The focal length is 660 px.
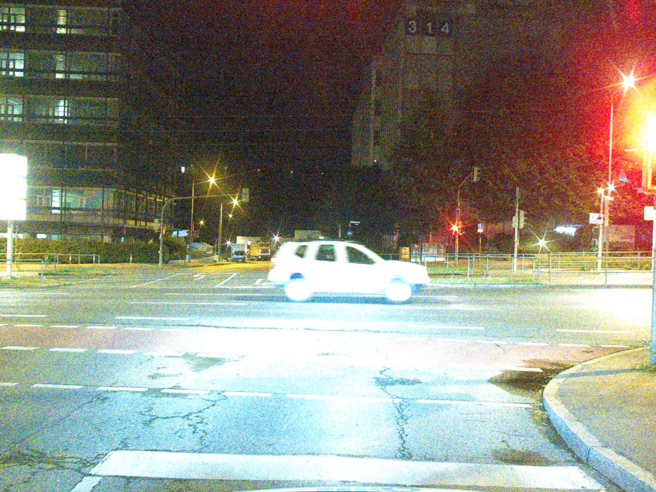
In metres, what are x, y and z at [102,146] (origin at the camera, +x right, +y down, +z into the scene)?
(-19.98, -8.44, 58.91)

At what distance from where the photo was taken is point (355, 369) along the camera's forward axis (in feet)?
28.0

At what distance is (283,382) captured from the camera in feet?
25.0

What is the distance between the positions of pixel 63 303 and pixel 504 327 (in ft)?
36.7

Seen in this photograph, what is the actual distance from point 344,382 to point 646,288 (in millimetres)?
18278

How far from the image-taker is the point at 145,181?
68547 mm

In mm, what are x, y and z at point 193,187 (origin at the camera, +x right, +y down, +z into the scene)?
(-13767, -5707, 68071)

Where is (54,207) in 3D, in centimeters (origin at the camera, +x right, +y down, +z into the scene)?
(-2413, -327, 5871)

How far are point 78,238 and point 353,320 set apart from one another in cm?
5911

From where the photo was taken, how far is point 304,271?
1780 cm

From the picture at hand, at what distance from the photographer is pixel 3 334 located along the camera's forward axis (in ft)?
36.0

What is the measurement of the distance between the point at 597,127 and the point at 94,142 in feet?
138

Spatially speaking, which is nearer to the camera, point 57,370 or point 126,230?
point 57,370

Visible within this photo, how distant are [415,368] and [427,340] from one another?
2.56m

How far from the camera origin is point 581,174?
5034 centimetres

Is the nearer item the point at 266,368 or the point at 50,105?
the point at 266,368

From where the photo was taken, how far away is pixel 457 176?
50969 millimetres

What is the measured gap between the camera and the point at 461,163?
5278 centimetres

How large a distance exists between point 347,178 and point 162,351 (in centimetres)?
5069

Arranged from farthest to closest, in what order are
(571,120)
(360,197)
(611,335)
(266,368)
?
(360,197), (571,120), (611,335), (266,368)

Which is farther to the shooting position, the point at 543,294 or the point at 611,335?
the point at 543,294

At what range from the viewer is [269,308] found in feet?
53.0

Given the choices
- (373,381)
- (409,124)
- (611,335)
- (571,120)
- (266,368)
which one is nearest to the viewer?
(373,381)
